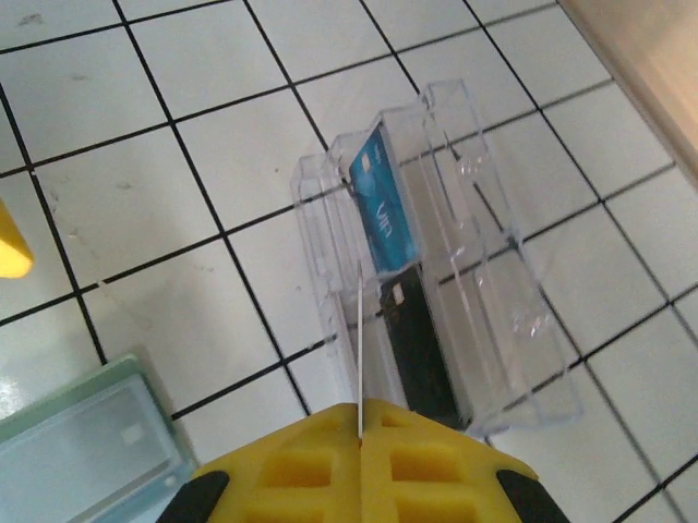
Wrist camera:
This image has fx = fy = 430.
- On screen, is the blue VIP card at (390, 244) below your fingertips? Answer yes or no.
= No.
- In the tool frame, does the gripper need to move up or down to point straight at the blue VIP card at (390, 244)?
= down
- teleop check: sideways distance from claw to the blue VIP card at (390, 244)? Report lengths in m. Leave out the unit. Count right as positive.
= 0.023
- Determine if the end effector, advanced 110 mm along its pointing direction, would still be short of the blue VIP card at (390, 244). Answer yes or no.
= Yes.
